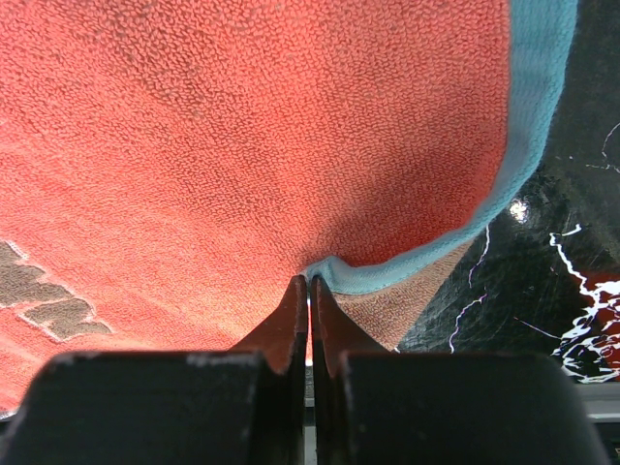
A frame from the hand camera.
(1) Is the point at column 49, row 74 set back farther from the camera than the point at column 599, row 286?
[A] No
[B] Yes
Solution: A
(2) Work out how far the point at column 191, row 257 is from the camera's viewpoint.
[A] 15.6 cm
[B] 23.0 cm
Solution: A
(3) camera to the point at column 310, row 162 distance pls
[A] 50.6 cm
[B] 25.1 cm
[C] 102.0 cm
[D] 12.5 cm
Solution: D
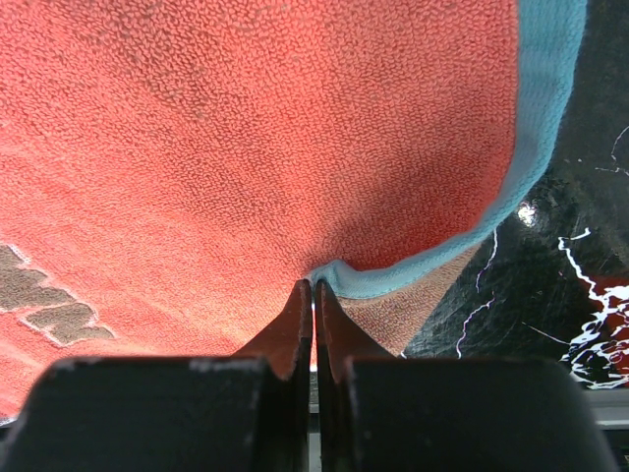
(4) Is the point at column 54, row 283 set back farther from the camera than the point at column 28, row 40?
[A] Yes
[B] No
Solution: A
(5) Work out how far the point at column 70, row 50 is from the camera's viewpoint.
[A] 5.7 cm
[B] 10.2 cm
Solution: B
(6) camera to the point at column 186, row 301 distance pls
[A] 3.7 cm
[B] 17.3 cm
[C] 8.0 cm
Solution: B
